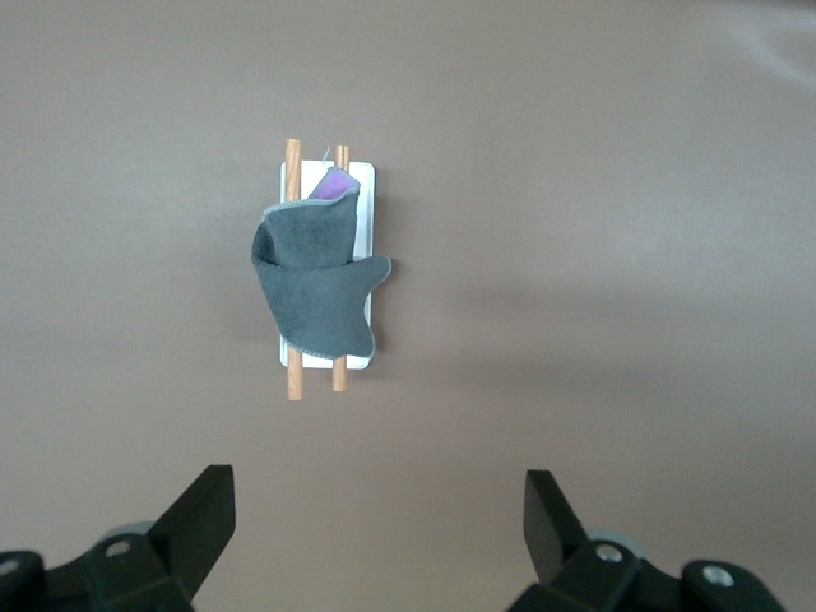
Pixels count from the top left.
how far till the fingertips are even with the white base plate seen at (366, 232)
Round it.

17 inches

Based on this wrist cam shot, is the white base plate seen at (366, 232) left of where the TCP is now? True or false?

true

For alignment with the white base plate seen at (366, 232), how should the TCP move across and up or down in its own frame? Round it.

2 inches left; 5 inches up

